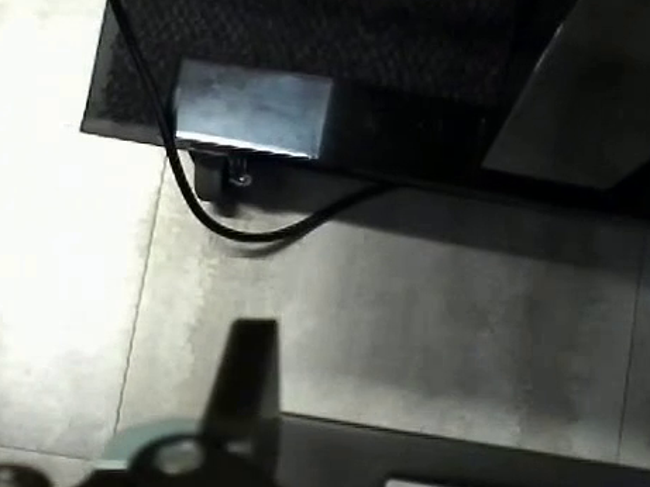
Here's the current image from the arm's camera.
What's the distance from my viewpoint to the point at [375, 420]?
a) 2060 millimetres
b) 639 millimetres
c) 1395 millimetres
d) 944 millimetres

d)

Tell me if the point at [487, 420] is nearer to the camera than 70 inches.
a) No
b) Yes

b)

